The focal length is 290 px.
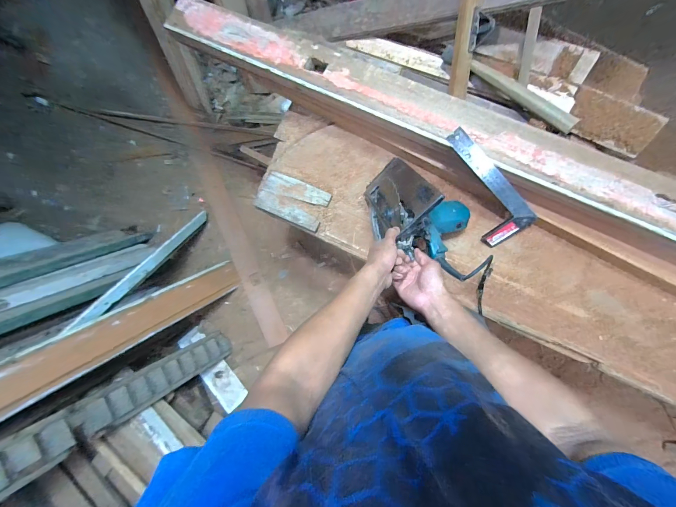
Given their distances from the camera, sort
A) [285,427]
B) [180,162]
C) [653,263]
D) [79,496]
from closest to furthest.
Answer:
[285,427] < [653,263] < [79,496] < [180,162]

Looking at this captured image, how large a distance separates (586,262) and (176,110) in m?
1.921

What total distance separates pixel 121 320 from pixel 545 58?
4.809 ft

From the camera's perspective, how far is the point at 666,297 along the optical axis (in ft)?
2.168

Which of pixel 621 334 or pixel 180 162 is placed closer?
pixel 621 334

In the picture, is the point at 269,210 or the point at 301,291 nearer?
the point at 269,210

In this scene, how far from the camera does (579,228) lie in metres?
0.686

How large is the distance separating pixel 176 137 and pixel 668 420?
100.62 inches

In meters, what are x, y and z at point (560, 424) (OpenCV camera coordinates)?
(0.243, 0.187, 0.317)

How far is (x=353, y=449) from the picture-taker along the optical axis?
0.241 meters

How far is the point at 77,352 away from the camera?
90.1cm

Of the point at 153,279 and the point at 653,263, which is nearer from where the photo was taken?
the point at 653,263

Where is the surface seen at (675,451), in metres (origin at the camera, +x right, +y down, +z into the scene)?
(1.317, 0.773, 1.131)

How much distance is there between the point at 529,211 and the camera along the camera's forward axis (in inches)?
26.54

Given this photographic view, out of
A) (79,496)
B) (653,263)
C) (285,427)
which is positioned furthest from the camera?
(79,496)

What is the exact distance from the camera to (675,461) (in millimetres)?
1132

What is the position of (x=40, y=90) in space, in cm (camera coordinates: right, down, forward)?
(-169.3, -92.7, 164.6)

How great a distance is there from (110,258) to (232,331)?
24.60 inches

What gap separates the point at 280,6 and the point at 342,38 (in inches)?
35.68

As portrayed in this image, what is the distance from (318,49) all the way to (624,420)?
170.6 cm

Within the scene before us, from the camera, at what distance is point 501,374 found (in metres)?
0.372

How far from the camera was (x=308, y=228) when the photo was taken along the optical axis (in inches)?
32.24

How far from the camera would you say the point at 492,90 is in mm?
707
